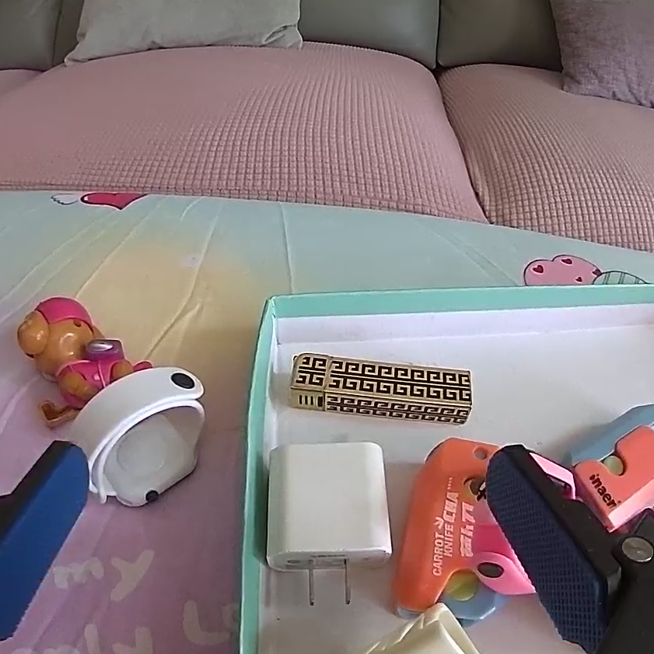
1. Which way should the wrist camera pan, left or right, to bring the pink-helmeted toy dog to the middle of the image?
Left.
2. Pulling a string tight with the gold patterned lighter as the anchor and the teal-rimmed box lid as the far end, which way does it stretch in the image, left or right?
Left.
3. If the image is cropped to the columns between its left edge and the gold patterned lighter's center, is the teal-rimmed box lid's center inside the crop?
Yes.
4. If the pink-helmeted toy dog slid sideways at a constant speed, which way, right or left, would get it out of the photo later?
Right.
